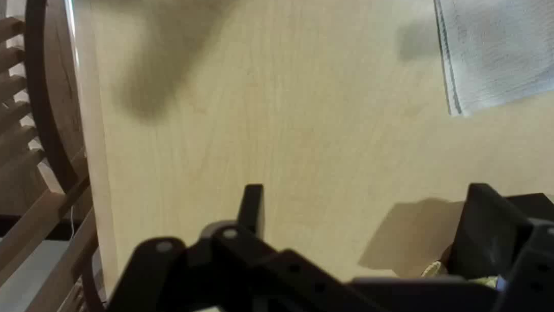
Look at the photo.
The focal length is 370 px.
The camera is separated from the spot at pixel x=437, y=37 by 0.380 m.
Between the spot at pixel x=163, y=164 and the spot at pixel x=360, y=238, the more distant from the lens is the spot at pixel x=360, y=238.
Between the spot at pixel x=435, y=215 and the spot at pixel x=137, y=21, the nearer to the camera turns out to be the spot at pixel x=137, y=21.
For the spot at pixel x=150, y=53 versus the spot at pixel x=279, y=277, the deeper object is the spot at pixel x=150, y=53.
The vector from the spot at pixel x=360, y=238 to the spot at pixel x=435, y=215 has a length of 0.114 m.
The segment joining the spot at pixel x=437, y=37 and the spot at pixel x=150, y=53 has a length of 0.289 m.
distance from the spot at pixel x=163, y=164 to the spot at pixel x=279, y=277 is roughly 0.384 m
